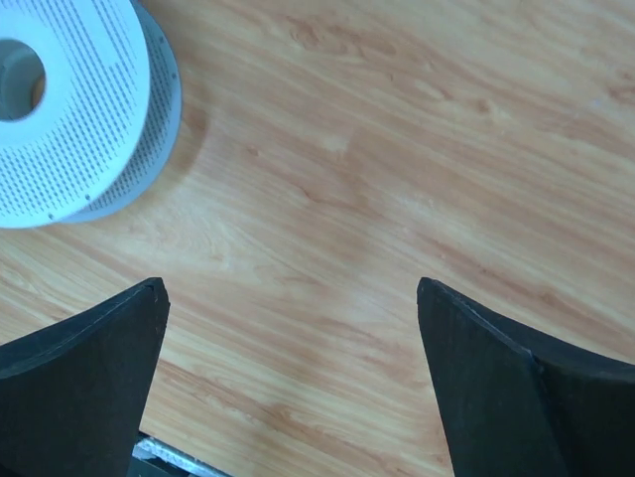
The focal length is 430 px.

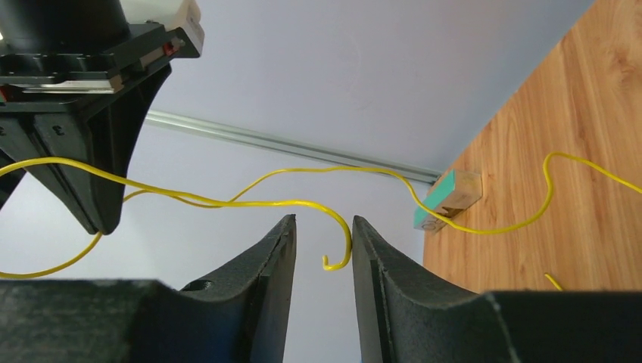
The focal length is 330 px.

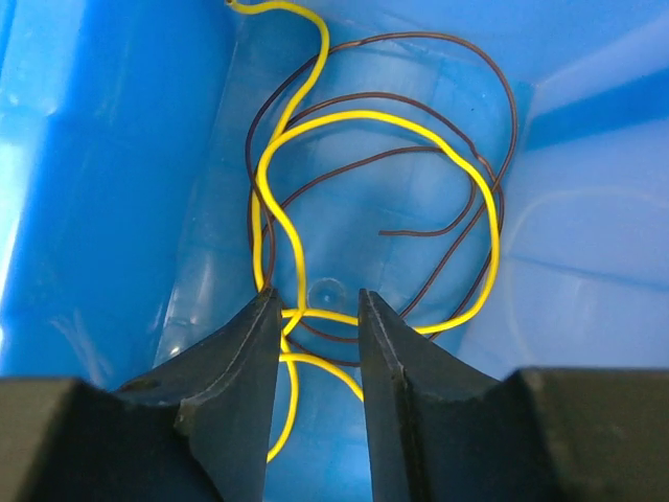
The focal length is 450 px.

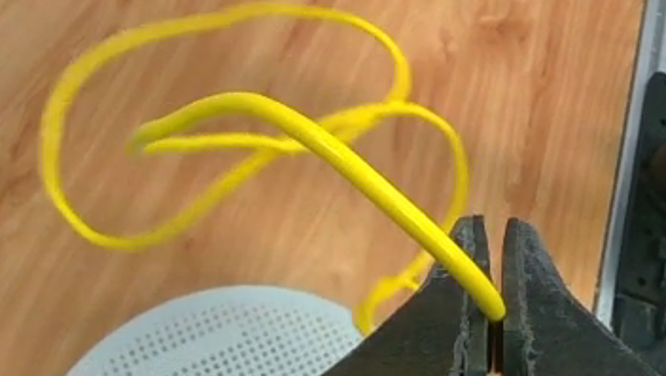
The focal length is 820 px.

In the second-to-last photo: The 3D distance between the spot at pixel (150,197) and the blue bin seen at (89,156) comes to 4.2 cm.
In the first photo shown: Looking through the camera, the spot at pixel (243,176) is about 34.2 cm away.
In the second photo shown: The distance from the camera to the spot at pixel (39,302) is 3.3 cm.
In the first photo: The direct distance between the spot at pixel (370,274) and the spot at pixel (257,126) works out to 15.0 cm.
